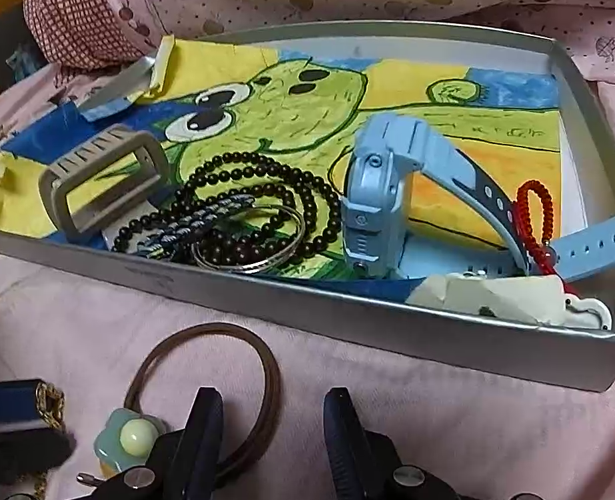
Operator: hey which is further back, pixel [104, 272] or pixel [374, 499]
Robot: pixel [104, 272]
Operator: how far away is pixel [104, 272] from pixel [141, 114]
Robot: around 20.6cm
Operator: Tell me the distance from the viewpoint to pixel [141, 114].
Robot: around 31.2cm
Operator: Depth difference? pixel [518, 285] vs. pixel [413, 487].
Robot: around 2.1cm
